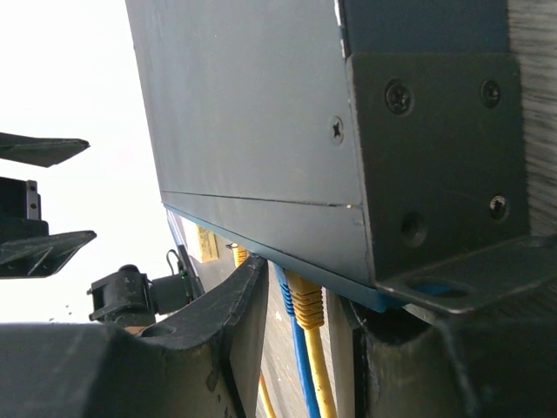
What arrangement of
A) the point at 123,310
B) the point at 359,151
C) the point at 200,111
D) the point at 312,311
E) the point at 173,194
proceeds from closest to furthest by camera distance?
the point at 359,151 → the point at 312,311 → the point at 200,111 → the point at 173,194 → the point at 123,310

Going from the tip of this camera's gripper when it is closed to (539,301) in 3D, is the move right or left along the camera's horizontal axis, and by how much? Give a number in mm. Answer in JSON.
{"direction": "right", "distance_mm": 53}

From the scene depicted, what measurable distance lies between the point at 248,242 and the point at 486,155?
0.293ft

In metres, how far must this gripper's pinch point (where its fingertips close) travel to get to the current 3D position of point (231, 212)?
0.033

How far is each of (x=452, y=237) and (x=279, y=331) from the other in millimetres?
215

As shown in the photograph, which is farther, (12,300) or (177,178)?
(12,300)

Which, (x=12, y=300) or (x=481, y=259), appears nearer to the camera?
(x=481, y=259)

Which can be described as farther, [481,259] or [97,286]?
[97,286]

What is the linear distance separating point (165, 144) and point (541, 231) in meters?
0.288

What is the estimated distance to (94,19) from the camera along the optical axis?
67.5 cm

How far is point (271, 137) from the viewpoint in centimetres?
10.1

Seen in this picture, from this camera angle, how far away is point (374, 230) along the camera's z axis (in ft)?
0.215

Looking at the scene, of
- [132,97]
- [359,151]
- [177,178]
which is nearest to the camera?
[359,151]

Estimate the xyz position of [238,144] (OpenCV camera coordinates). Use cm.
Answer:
(-1.4, -2.2, 13.0)

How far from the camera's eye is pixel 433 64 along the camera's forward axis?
6.8 centimetres

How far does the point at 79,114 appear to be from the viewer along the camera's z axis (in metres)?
0.733

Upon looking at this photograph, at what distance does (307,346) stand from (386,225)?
8.6 centimetres

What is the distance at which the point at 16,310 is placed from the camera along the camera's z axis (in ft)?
2.754

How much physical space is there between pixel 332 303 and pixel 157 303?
1.869ft

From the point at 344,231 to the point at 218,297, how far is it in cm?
4.0

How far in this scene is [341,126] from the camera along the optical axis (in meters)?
0.068

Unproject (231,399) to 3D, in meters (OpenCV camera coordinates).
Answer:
(-0.009, 0.036, 0.071)

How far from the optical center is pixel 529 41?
0.245 ft

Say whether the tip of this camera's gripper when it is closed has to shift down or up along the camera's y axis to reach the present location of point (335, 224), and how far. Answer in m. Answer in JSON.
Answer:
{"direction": "up", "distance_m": 0.017}

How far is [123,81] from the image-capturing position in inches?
28.89

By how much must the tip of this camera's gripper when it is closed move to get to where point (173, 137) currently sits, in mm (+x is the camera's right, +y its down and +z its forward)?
(-80, -70, 118)

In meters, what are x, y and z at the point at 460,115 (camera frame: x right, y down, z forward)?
(0.036, -0.018, 0.071)
